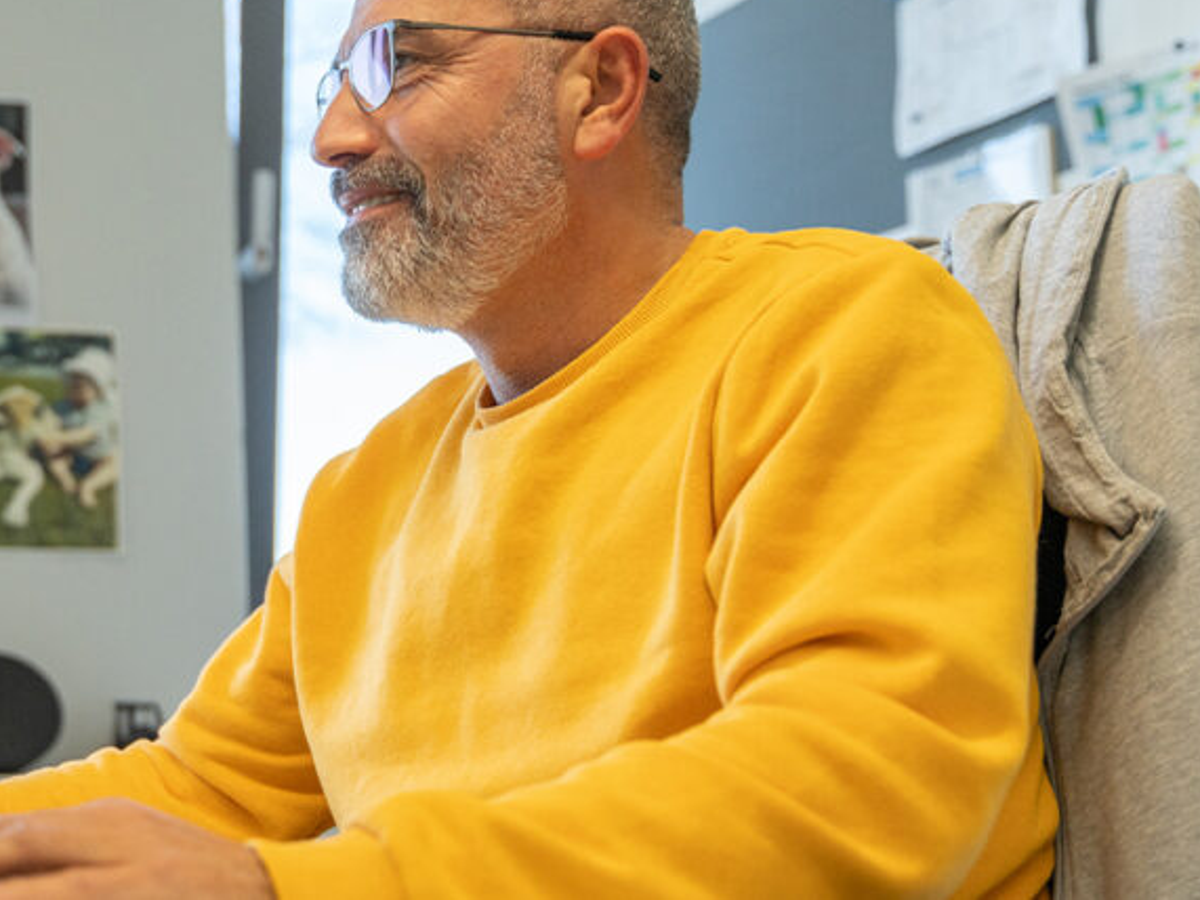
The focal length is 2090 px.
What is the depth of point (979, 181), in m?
2.822
